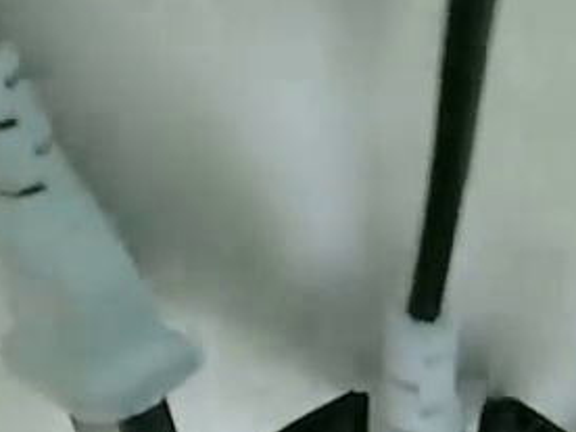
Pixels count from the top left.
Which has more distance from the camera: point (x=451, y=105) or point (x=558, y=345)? Point (x=558, y=345).
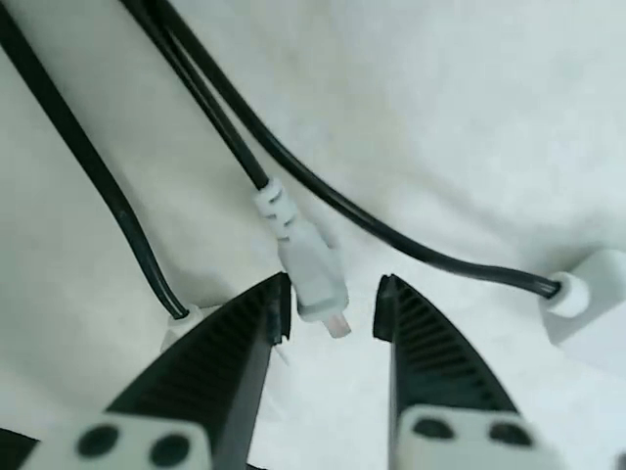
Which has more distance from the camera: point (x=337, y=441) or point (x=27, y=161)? Point (x=337, y=441).
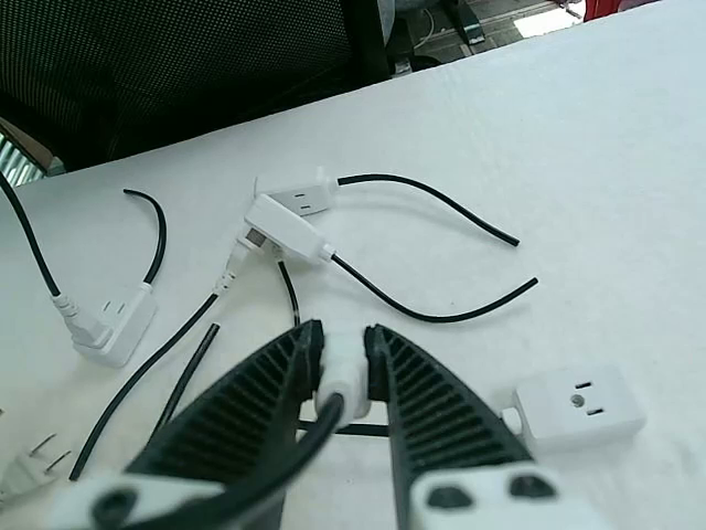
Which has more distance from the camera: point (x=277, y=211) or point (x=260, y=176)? Point (x=260, y=176).
